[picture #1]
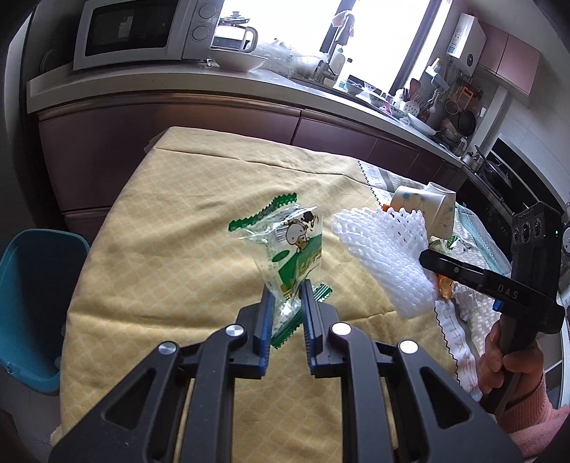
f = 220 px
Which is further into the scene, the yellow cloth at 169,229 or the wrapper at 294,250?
The yellow cloth.
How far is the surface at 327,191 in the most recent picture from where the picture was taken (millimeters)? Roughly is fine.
303 mm.
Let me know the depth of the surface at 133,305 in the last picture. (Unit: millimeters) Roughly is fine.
124 mm.
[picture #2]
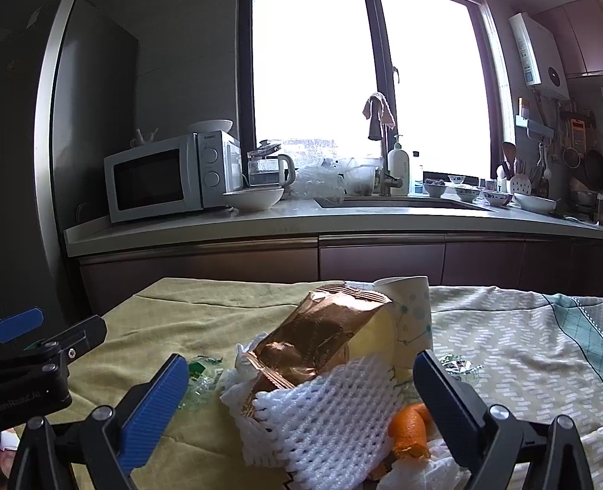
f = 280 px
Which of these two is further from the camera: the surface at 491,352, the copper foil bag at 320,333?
The surface at 491,352.
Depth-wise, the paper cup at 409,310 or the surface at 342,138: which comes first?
The paper cup at 409,310.
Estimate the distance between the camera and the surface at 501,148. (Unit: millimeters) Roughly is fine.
1241 mm.
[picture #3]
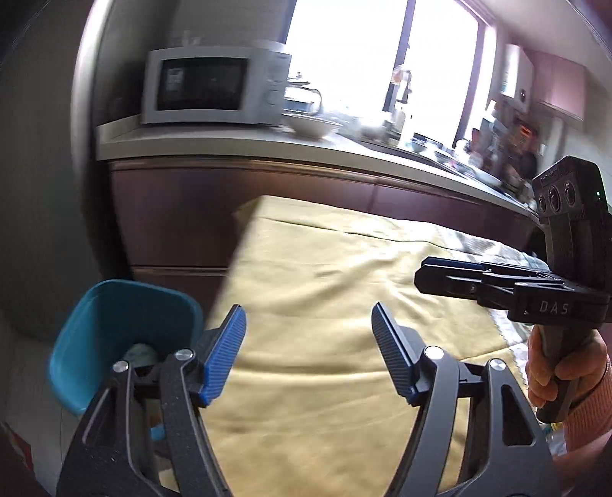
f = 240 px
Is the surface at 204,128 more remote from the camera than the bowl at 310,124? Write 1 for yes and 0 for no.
0
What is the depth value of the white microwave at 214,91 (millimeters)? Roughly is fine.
527 mm.
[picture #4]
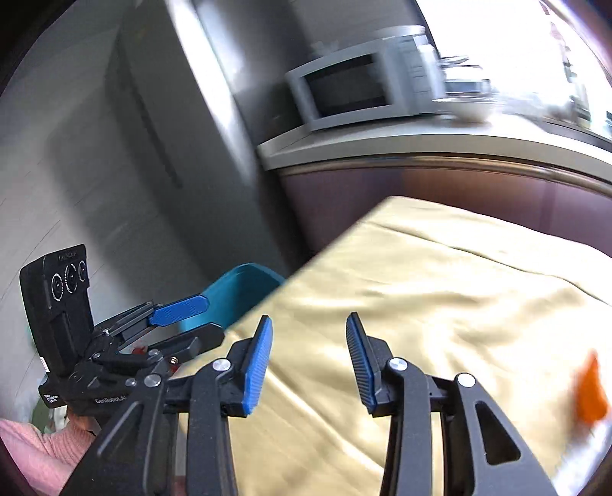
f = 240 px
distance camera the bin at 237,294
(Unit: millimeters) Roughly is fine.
491 mm.
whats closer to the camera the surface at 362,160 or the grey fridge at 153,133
The surface at 362,160.
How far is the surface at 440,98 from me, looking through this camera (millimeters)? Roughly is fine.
456 mm.
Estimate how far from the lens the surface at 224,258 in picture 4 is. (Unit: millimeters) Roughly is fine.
1114 mm.
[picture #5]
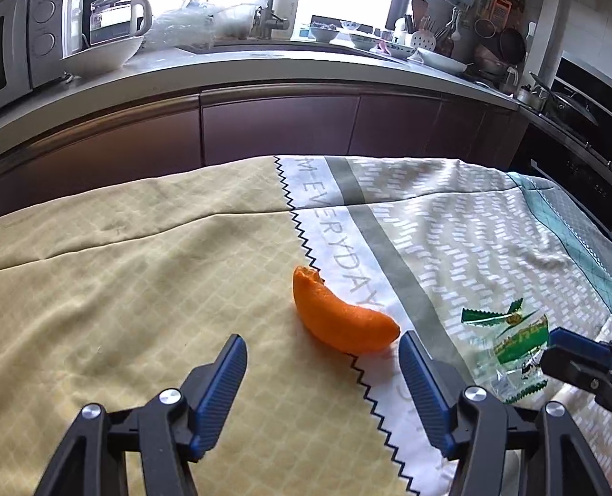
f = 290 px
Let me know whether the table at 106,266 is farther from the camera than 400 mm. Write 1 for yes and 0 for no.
0
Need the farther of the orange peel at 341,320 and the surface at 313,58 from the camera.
The surface at 313,58.
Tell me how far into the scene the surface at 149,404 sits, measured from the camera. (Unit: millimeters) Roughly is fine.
69 mm.
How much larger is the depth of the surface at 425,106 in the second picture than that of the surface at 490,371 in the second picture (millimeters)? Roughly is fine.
1021 mm.
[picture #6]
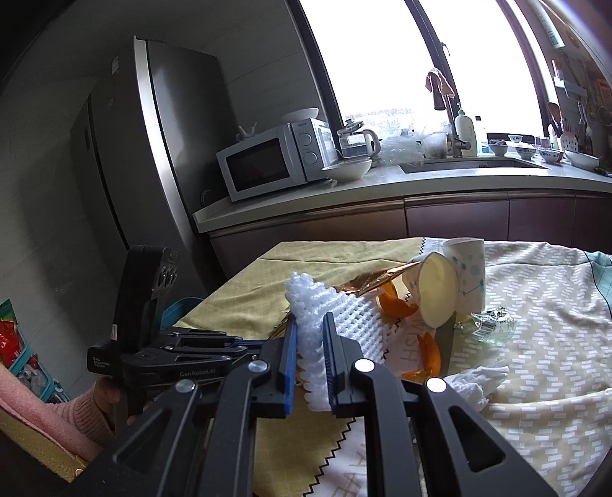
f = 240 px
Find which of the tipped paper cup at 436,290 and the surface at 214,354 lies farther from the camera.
The tipped paper cup at 436,290.
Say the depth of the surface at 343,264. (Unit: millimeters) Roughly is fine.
427 mm.
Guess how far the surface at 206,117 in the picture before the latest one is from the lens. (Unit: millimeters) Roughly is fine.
428 mm.
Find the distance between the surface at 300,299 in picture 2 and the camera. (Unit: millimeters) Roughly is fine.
383 mm.
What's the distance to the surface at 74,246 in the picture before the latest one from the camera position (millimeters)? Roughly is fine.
187 mm.
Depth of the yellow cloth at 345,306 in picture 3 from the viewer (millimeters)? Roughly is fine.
236 mm.
